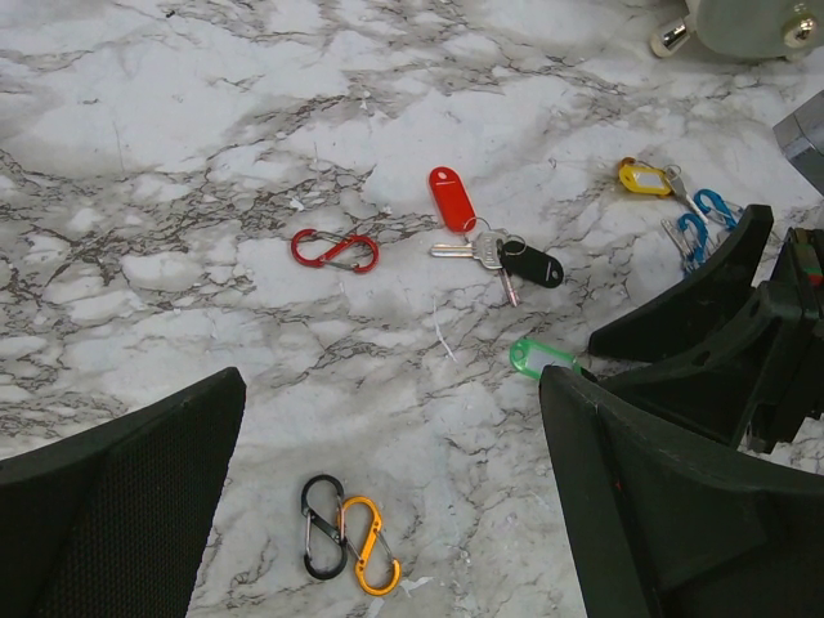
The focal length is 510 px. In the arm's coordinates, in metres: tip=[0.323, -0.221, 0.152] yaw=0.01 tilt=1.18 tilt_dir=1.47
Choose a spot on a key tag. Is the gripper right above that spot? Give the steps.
Key tag: pixel (641, 179)
Spot straight below the gripper: (336, 420)
Gap right in the image ≈ 0.211 m
Gap up in the image ≈ 0.174 m
Image right, in the arm's axes = (cos(yaw), sin(yaw)) = (cos(0.01), sin(0.01)) = (1.000, 0.010)
Image up, in the arm's axes = (-sin(yaw), cos(yaw)) = (-0.010, 1.000)
Move = gap right × image right + gap up × image up = 0.211 × (1.000, 0.010) + 0.174 × (-0.010, 1.000) = (0.209, 0.176) m
Target = tip + move = (0.323, -0.221) + (0.209, 0.176) = (0.532, -0.045) m
Distance to move = √(0.209² + 0.176²) = 0.273 m
Lined up (within 0.02 m)? 0.273 ≥ 0.02, so no
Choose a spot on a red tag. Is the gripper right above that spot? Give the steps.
Red tag: pixel (453, 202)
Spot straight below the gripper: (336, 420)
Gap right in the image ≈ 0.068 m
Gap up in the image ≈ 0.138 m
Image right, in the arm's axes = (cos(yaw), sin(yaw)) = (cos(0.01), sin(0.01)) = (1.000, 0.010)
Image up, in the arm's axes = (-sin(yaw), cos(yaw)) = (-0.010, 1.000)
Move = gap right × image right + gap up × image up = 0.068 × (1.000, 0.010) + 0.138 × (-0.010, 1.000) = (0.067, 0.139) m
Target = tip + move = (0.323, -0.221) + (0.067, 0.139) = (0.390, -0.082) m
Distance to move = √(0.067² + 0.139²) = 0.154 m
Lined up (within 0.02 m)? 0.154 ≥ 0.02, so no
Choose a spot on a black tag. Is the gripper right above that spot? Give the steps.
Black tag: pixel (528, 263)
Spot straight below the gripper: (336, 420)
Gap right in the image ≈ 0.119 m
Gap up in the image ≈ 0.102 m
Image right, in the arm's axes = (cos(yaw), sin(yaw)) = (cos(0.01), sin(0.01)) = (1.000, 0.010)
Image up, in the arm's axes = (-sin(yaw), cos(yaw)) = (-0.010, 1.000)
Move = gap right × image right + gap up × image up = 0.119 × (1.000, 0.010) + 0.102 × (-0.010, 1.000) = (0.118, 0.103) m
Target = tip + move = (0.323, -0.221) + (0.118, 0.103) = (0.441, -0.118) m
Distance to move = √(0.118² + 0.103²) = 0.157 m
Lined up (within 0.02 m)? 0.157 ≥ 0.02, so no
